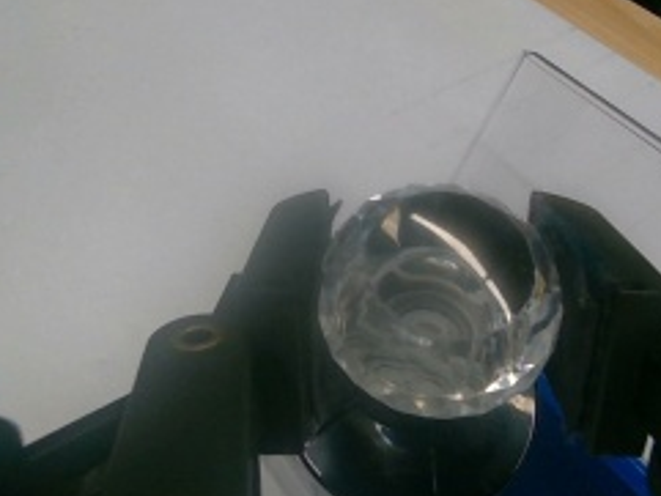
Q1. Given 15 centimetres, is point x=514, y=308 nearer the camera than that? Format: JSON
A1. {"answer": true}

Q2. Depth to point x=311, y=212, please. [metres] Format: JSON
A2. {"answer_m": 0.097}

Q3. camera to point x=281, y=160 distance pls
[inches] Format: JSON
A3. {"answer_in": 11.0}

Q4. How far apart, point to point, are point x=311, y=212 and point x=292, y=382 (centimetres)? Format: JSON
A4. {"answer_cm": 2.9}

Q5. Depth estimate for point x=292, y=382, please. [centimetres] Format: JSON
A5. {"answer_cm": 7.9}

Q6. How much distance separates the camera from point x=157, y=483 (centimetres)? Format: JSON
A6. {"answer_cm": 5.3}

